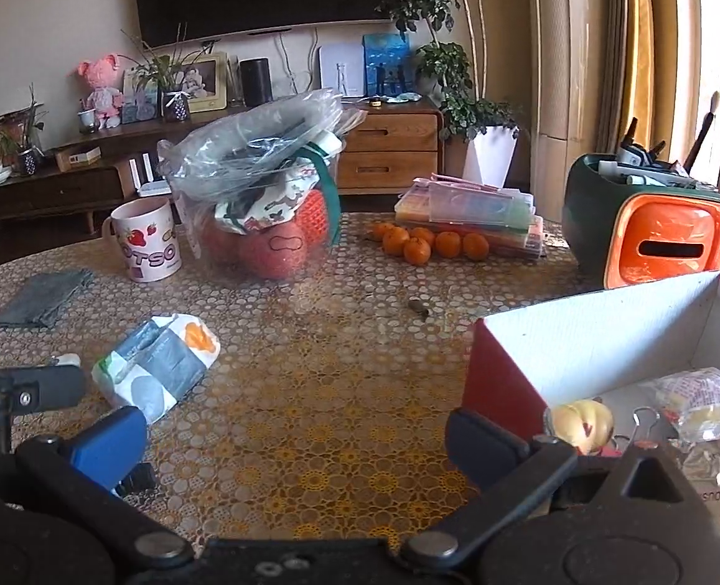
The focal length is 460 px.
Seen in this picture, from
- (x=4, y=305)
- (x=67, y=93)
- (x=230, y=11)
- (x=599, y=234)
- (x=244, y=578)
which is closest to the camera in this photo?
(x=244, y=578)

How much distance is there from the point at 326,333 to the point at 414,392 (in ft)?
0.39

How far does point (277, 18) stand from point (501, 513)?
205.3 centimetres

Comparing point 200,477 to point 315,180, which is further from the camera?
point 315,180

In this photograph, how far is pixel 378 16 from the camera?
167.6 cm

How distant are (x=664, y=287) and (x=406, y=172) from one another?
150.4 cm

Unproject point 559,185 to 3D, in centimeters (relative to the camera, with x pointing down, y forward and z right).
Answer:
(-42.0, 168.5, 79.6)

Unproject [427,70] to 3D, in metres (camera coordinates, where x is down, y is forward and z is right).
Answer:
(-0.892, 1.717, 0.293)

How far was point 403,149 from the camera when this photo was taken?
67.48 inches

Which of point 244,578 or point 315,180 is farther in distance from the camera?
point 315,180

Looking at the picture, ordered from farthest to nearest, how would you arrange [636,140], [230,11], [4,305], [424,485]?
[230,11], [636,140], [4,305], [424,485]

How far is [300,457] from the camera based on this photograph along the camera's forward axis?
330 millimetres

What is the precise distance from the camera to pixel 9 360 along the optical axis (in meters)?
0.42

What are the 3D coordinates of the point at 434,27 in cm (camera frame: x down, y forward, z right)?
(-104.8, 161.6, 32.4)

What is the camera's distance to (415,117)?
1653 millimetres

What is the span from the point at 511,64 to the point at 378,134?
0.65 meters

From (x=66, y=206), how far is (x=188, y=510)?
6.946 ft

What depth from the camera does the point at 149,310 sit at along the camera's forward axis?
50.9 cm

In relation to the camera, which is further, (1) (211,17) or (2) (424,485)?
(1) (211,17)

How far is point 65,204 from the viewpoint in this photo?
1.87m

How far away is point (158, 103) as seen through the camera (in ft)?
6.25

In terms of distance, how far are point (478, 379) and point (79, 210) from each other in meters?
2.17

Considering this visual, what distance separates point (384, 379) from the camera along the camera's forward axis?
1.328ft
